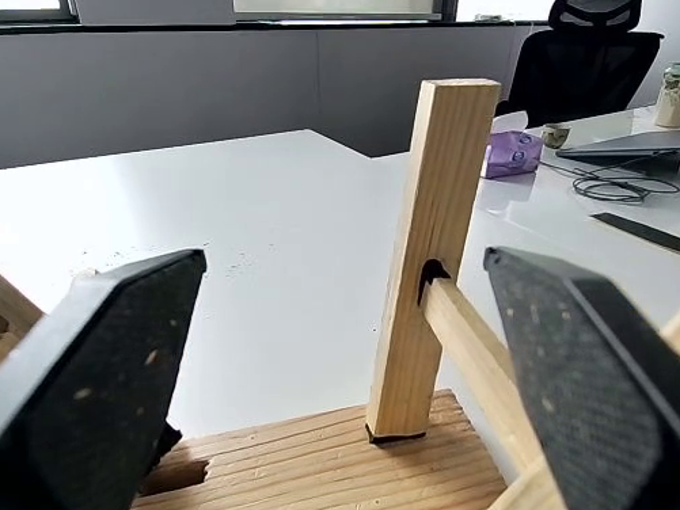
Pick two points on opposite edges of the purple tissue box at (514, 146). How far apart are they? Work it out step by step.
True size ≈ 8.1 cm
Edges: (509, 175), (517, 131)
Apparent size = √((517 − 509)² + (175 − 131)²) = 45 px
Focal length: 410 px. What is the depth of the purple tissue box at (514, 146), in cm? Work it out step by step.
Distance from the camera = focal length × true size ÷ apparent size = 410 × 8.1 ÷ 45 = 73.8 cm
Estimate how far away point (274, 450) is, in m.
0.239
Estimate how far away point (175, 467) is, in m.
0.232
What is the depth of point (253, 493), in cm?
21.9
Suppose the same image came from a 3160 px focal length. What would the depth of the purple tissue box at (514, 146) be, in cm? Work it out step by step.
Distance from the camera = focal length × true size ÷ apparent size = 3160 × 8.1 ÷ 45 = 568.8 cm
